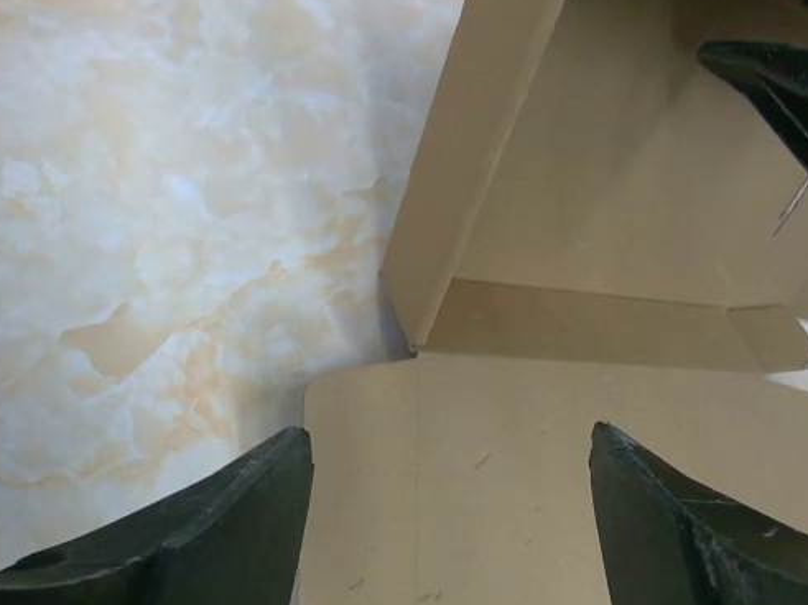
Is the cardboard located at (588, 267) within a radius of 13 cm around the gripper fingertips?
no
